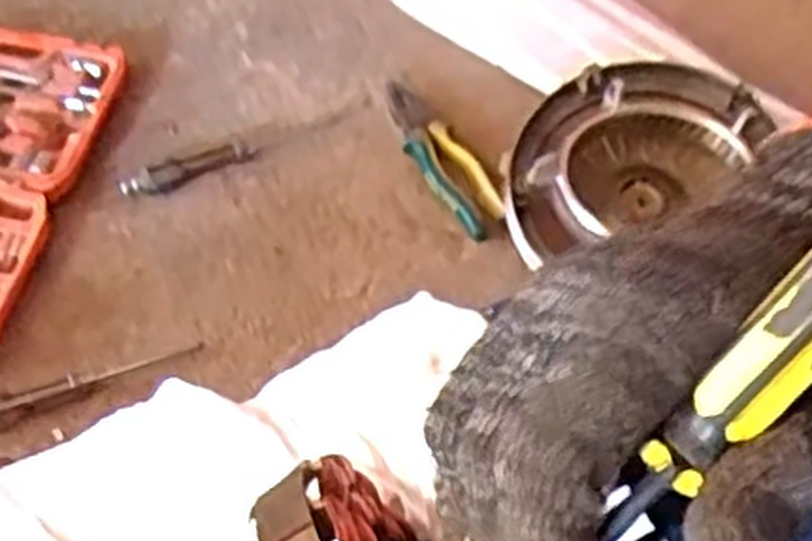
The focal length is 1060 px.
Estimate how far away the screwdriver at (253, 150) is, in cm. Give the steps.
Edges: (120, 193), (360, 100)
Physical span across the view ~ 22.9 cm
Apparent span = sqrt((360 - 120)**2 + (193 - 100)**2) = 257 px
Distance from the camera = focal length * physical span / apparent span = 1060 * 22.9 / 257 = 94.5 cm
